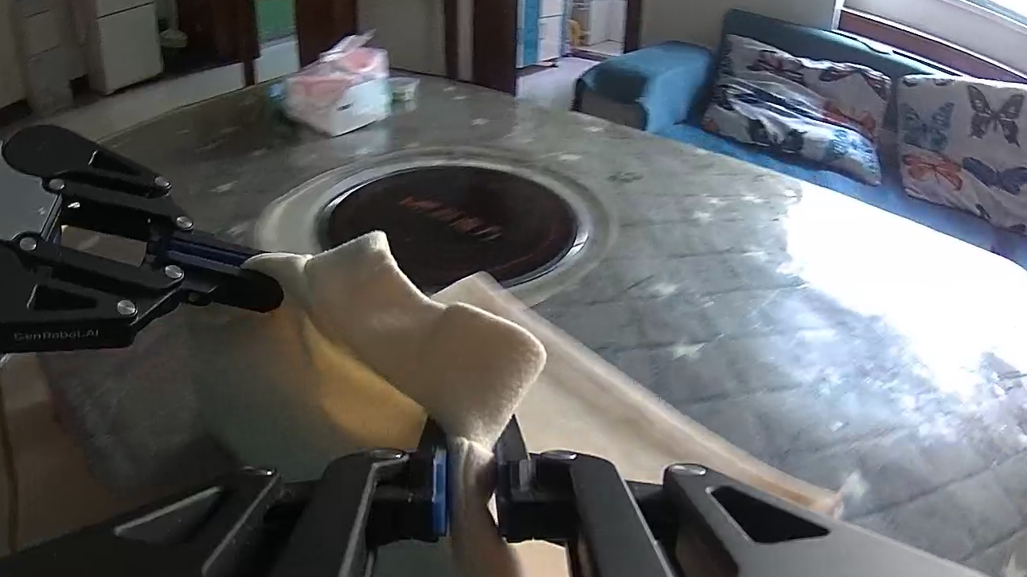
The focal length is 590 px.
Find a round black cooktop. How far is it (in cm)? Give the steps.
Pixel: (453, 224)
Endpoints: (322, 236), (577, 217)
Span in the image = √((577 - 322)² + (236 - 217)²) = 256 px
True span ≈ 22.8 cm
Depth = focal length · true span / span in the image = 590 · 22.8 / 256 = 52.5 cm
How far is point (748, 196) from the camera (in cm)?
57.3
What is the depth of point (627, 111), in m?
1.48
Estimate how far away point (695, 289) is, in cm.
43.2
